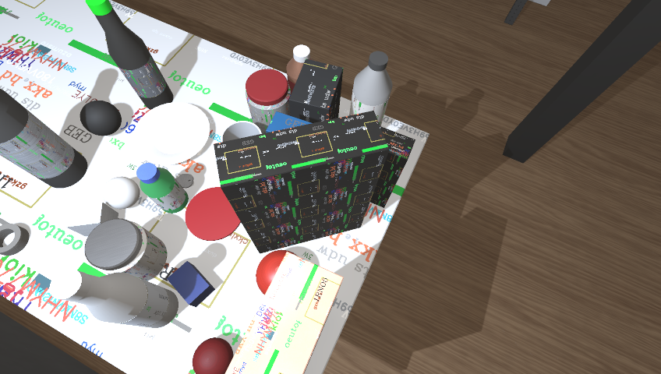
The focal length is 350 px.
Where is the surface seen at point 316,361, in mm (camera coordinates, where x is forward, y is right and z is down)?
(535, -22, 268)

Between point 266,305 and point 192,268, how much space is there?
1.009 feet

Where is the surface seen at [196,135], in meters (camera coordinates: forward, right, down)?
(0.689, -0.265, -0.101)

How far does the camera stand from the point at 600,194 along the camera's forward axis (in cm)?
163.5

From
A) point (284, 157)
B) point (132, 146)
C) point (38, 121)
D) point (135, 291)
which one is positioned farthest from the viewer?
point (132, 146)

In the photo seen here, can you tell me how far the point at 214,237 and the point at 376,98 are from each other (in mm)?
367

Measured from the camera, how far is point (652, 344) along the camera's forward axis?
4.473 feet

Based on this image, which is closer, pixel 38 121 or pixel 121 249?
pixel 121 249

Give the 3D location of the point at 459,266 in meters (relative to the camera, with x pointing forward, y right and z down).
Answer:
(1.464, 0.543, 0.336)

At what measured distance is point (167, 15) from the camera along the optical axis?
2.019 m

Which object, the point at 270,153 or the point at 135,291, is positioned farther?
the point at 135,291

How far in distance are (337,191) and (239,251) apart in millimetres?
251

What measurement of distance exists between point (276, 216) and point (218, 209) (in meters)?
0.206

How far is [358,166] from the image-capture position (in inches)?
15.67

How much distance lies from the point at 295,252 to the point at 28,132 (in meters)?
0.448

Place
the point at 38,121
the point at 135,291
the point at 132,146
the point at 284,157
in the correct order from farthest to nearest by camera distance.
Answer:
the point at 132,146, the point at 38,121, the point at 135,291, the point at 284,157

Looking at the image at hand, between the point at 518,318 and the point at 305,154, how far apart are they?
1392 mm

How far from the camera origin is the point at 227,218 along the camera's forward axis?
0.622 meters

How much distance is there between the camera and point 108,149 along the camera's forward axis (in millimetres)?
676

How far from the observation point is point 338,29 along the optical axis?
79.74 inches

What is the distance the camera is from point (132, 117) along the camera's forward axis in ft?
2.327

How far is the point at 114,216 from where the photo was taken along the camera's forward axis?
60.6 cm

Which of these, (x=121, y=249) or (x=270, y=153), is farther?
(x=121, y=249)
